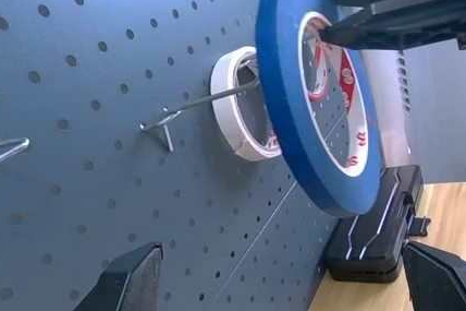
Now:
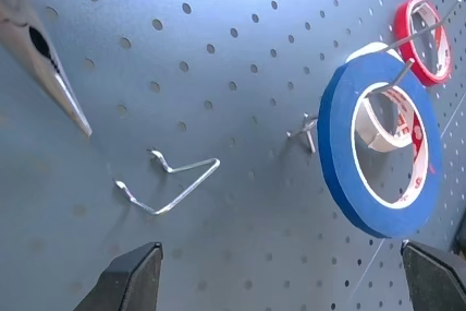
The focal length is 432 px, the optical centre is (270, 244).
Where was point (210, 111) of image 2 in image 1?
[37, 85]
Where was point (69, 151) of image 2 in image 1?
out of view
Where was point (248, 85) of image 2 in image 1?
[93, 64]
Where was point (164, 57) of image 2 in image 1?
out of view
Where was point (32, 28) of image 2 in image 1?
out of view
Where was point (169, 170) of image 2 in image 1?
out of view
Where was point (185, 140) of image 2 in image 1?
out of view
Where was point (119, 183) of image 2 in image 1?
out of view
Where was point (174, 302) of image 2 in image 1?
out of view
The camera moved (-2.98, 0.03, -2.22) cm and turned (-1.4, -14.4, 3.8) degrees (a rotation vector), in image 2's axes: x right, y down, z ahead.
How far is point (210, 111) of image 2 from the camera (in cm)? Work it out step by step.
Match in image 1: (37, 85)
Lens distortion: small
With the camera's turn undone = (37, 85) rotated by (1.4, 14.4, -3.8) degrees = (152, 100)
Disparity in x = 152 - 210 = -58 px
Pixels from centre = 152 - 270 = -118 px
Depth = (focal length · move right - pixels from centre · move ahead) / disparity = (432 · (-2.98) - (-118) · (-2.22)) / (-58) = (-1287.36 - 261.96) / (-58) = -1549.32 / (-58) = 26.7 cm
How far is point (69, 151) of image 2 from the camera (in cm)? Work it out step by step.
Match in image 1: out of view, so can't triangulate
Depth ≈ 20.0 cm
